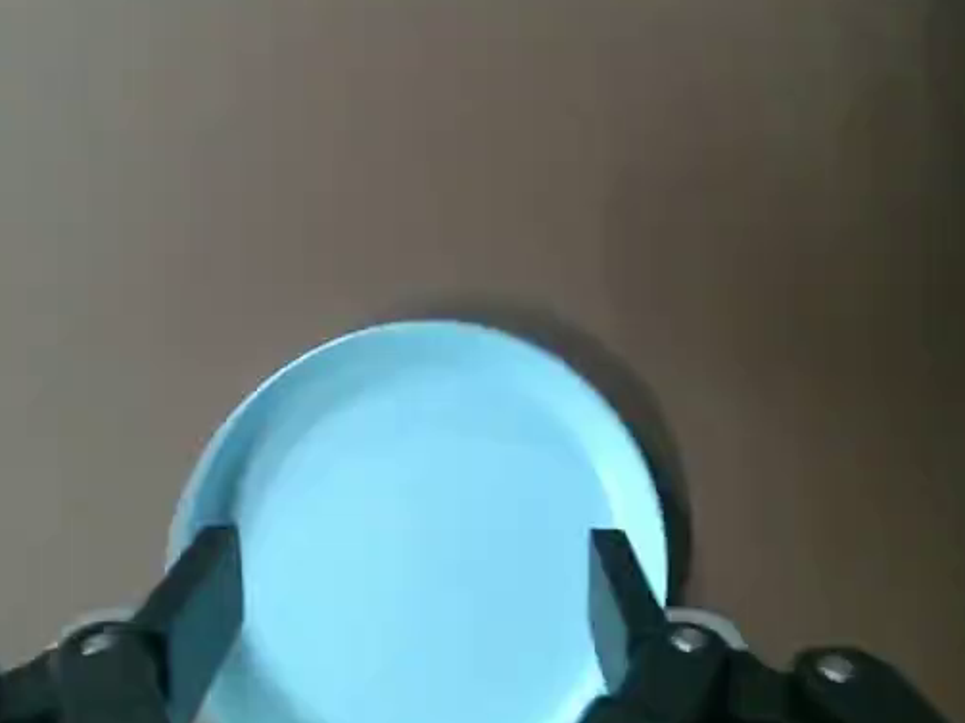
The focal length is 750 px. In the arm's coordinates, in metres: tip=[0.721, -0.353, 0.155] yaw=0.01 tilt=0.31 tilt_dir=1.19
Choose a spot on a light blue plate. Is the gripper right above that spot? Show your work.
Light blue plate: pixel (438, 514)
Going straight down, the gripper lands at: (397, 485)
Offset right in the picture ≈ 0.017 m
Offset up in the picture ≈ -0.011 m
Picture right, in the arm's axes = (cos(yaw), sin(yaw)) = (cos(0.01), sin(0.01)) = (1.000, 0.010)
Picture up, in the arm's axes = (-sin(yaw), cos(yaw)) = (-0.010, 1.000)
Move = offset right × picture right + offset up × picture up = 0.017 × (1.000, 0.010) + (-0.011) × (-0.010, 1.000) = (0.017, -0.011) m
Goal = tip + move = (0.721, -0.353) + (0.017, -0.011) = (0.738, -0.364) m
Distance to move = √(0.017² + (-0.011)²) = 0.02025 m
Lined up (within 0.02 m)? 0.02025 ≥ 0.02, so no
